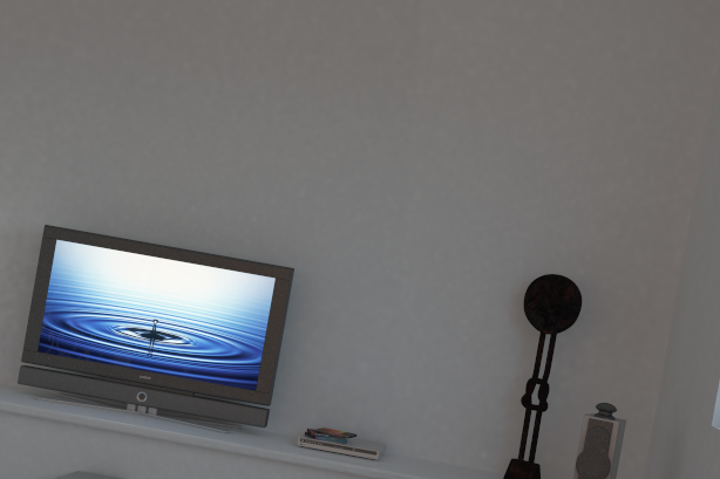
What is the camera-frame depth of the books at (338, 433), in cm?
556.4
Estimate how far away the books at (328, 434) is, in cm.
557.0
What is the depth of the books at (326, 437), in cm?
556.7
